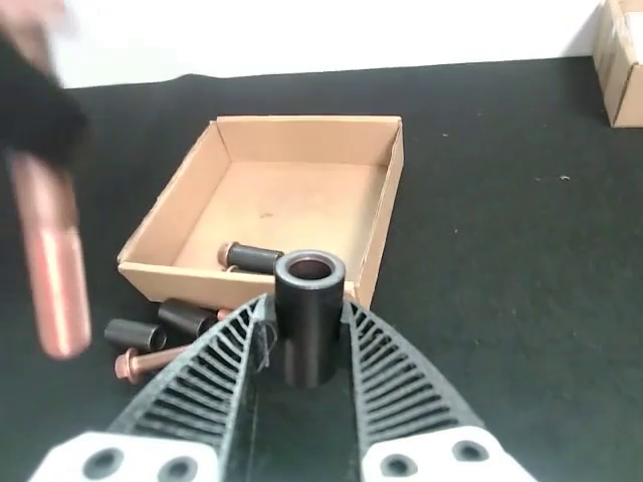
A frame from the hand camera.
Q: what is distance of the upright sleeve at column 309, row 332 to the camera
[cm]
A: 12.7 cm.
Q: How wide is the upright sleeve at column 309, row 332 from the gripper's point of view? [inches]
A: 0.7 in.
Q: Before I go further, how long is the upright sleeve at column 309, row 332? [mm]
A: 42 mm.
